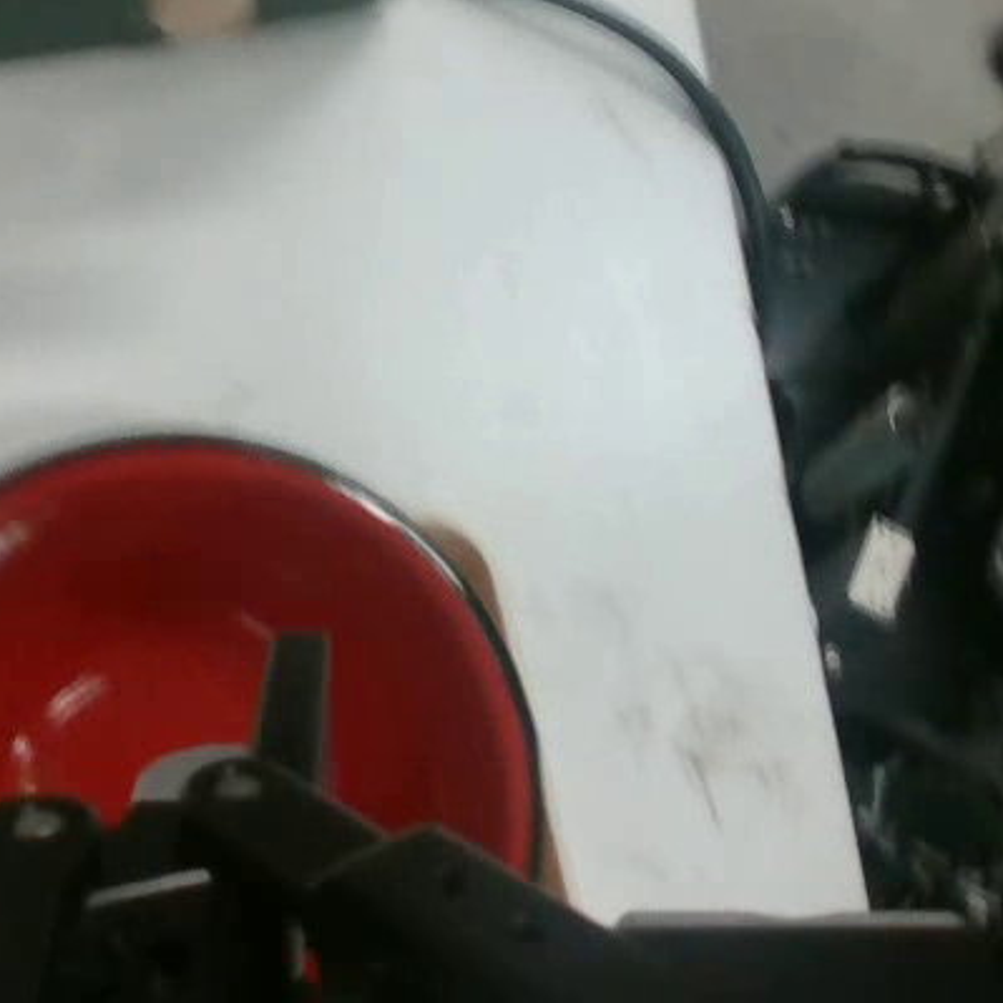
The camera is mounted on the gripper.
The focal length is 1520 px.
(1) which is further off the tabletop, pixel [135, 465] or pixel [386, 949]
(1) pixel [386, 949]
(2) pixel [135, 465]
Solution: (1)
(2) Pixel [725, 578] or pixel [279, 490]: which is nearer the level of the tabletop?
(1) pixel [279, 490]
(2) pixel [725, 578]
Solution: (2)
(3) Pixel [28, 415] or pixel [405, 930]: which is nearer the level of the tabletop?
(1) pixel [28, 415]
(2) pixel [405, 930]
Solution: (1)
